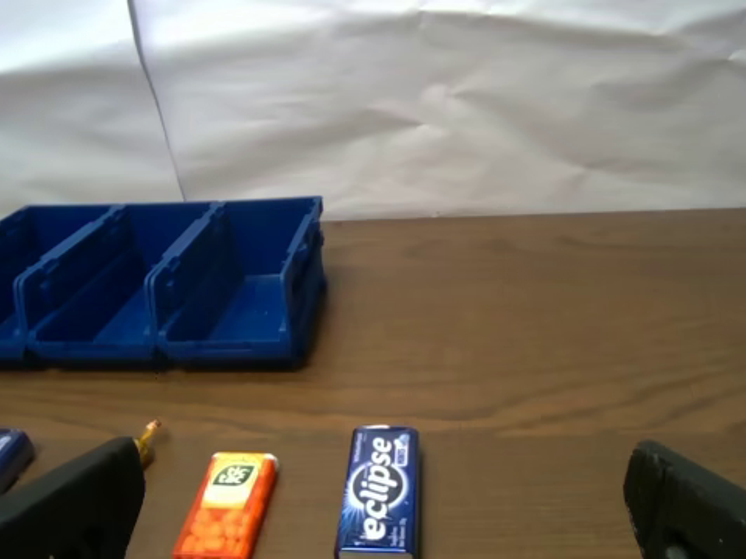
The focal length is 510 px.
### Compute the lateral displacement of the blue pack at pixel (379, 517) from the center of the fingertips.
0.6 centimeters to the left, approximately.

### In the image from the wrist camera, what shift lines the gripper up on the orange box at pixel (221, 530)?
The move is 8.6 centimeters to the left and 15.6 centimeters down.

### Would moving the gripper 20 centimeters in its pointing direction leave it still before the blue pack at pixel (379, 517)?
No.

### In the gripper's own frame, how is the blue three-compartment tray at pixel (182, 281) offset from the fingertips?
In the gripper's own frame, the offset from the fingertips to the blue three-compartment tray at pixel (182, 281) is 16.2 centimeters to the left, 10.8 centimeters down and 26.5 centimeters forward.

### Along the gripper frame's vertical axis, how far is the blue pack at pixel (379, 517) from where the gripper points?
The TCP, moving up or down in the gripper's own frame to center on the blue pack at pixel (379, 517), needs to go 14.3 centimeters down.

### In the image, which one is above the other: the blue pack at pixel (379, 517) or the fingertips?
In the image, the fingertips are above the blue pack at pixel (379, 517).

